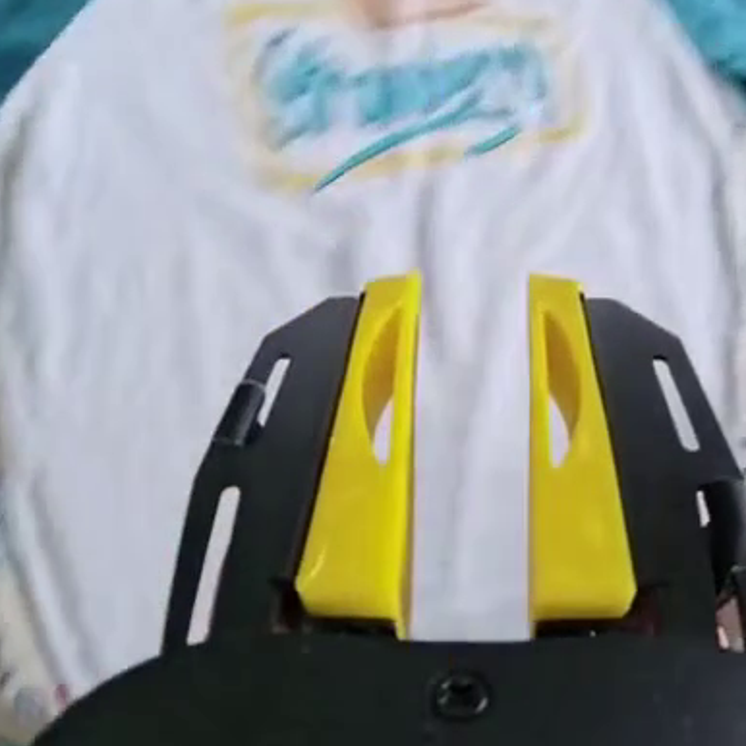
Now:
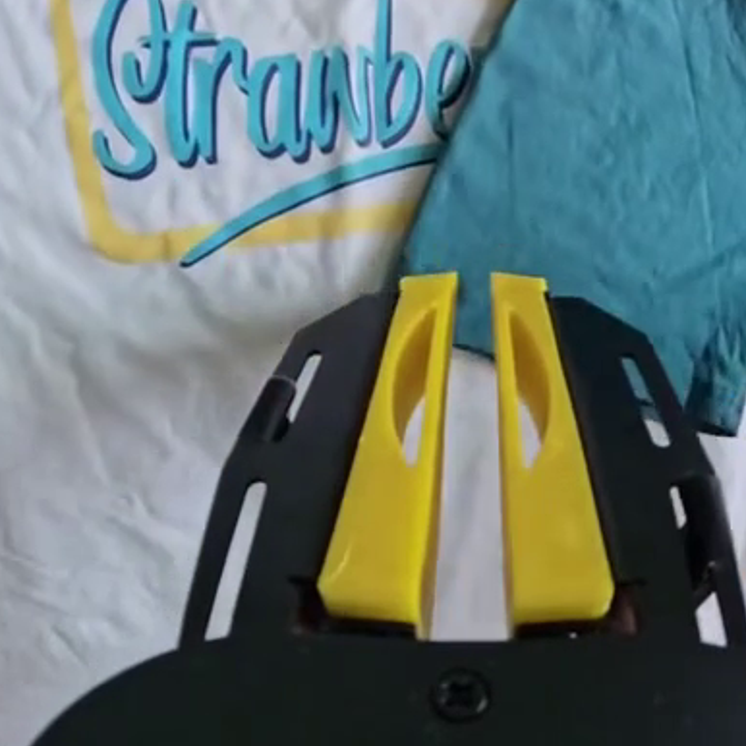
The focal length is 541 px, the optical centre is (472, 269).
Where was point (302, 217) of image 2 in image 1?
[382, 159]
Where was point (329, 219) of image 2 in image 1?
[397, 160]
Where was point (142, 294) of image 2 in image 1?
[297, 203]
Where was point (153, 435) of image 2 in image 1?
[303, 286]
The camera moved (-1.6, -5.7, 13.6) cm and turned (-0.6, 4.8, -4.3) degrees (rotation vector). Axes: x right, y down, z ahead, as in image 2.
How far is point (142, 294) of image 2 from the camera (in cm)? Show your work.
Same point in image 1: (297, 203)
Lens distortion: too large to triangulate
Depth by eye: about 15.5 cm
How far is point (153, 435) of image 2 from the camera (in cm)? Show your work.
Same point in image 1: (303, 286)
Lens distortion: too large to triangulate
Depth by eye: about 15.9 cm
